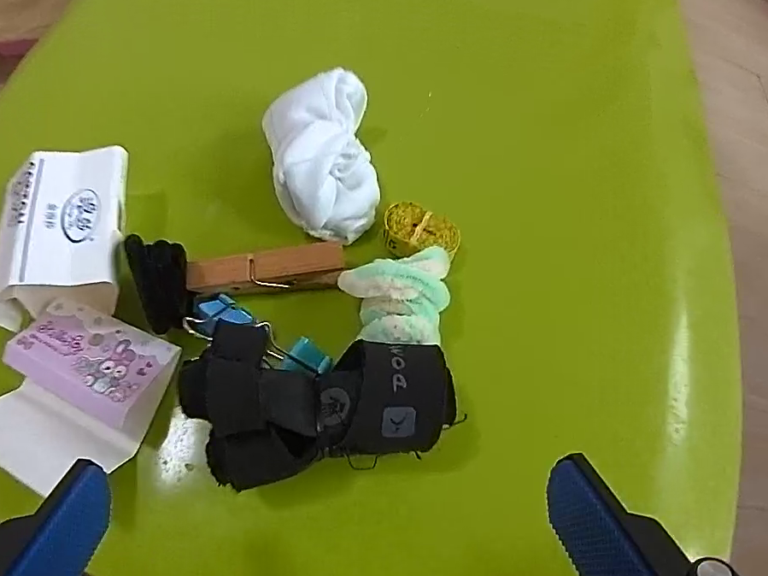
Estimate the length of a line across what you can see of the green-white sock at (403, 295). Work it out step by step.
Actual span ≈ 3.5 cm
Opposite edges: (346, 293), (449, 297)
Span in the image = √((449 - 346)² + (297 - 293)²) = 103 px
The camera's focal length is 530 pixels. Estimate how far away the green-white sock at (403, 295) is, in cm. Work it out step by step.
Depth = focal length · actual span / span in the image = 530 · 3.5 / 103 = 18.0 cm
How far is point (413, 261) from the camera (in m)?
0.176
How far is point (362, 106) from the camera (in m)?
0.214
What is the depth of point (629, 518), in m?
0.080
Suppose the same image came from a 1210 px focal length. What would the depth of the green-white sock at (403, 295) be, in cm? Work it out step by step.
Depth = focal length · actual span / span in the image = 1210 · 3.5 / 103 = 41.1 cm
